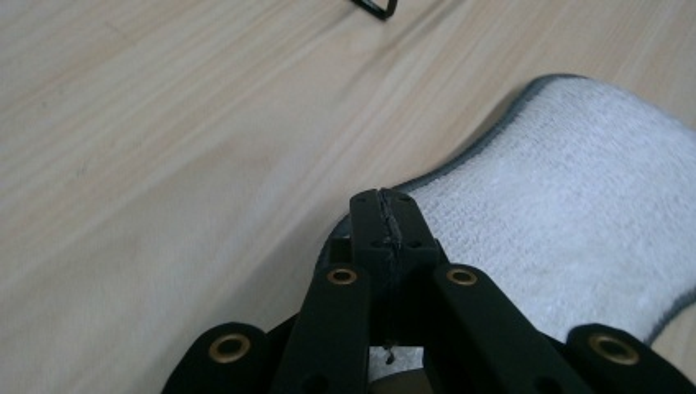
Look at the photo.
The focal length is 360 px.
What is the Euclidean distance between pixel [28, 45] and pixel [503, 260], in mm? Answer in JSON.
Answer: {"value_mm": 203}
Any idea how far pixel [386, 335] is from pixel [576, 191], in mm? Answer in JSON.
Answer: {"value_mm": 106}
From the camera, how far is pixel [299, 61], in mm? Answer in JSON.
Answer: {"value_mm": 154}
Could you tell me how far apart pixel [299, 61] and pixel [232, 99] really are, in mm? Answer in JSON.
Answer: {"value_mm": 34}
